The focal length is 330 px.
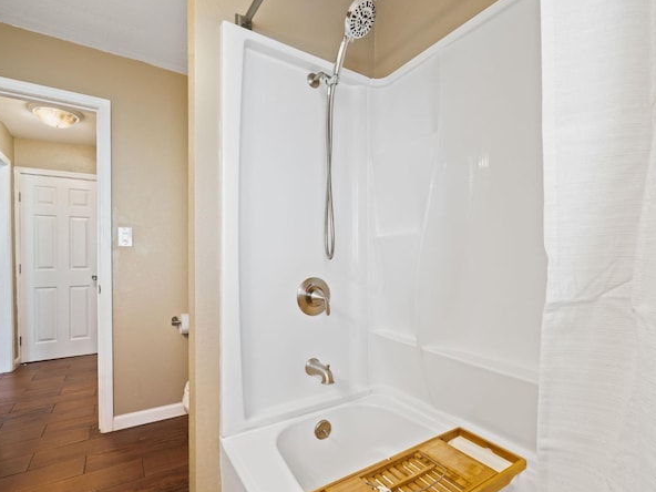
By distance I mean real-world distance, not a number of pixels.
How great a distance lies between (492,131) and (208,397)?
1.33 meters

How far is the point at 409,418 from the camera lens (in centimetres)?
128

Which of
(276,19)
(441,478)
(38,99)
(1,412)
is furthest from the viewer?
(1,412)

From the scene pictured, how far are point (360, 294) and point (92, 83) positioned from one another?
2.14 meters

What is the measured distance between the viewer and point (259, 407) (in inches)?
48.2

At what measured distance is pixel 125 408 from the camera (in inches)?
86.9

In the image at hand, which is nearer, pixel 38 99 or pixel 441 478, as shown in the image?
pixel 441 478

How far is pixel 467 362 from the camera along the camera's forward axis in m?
1.14

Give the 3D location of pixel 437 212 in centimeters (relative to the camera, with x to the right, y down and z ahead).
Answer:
(41, -13, 127)

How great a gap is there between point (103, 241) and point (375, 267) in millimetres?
1765

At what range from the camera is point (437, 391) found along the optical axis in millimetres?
1256

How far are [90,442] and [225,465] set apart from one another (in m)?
1.56

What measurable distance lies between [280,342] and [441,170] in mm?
902

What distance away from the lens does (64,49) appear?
2026mm

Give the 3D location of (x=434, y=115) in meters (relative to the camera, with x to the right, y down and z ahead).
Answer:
(0.41, -0.50, 1.30)

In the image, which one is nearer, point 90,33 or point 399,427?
point 399,427

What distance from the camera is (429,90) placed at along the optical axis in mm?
1324

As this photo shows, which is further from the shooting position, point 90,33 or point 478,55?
point 90,33

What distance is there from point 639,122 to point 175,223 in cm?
251

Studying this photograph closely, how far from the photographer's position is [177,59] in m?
2.29

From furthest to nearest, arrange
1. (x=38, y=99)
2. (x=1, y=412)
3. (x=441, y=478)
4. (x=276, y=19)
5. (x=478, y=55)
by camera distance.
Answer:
(x=1, y=412) → (x=38, y=99) → (x=276, y=19) → (x=478, y=55) → (x=441, y=478)

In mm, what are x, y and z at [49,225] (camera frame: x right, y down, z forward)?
(-3171, -228, 3735)

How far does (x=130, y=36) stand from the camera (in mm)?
2039
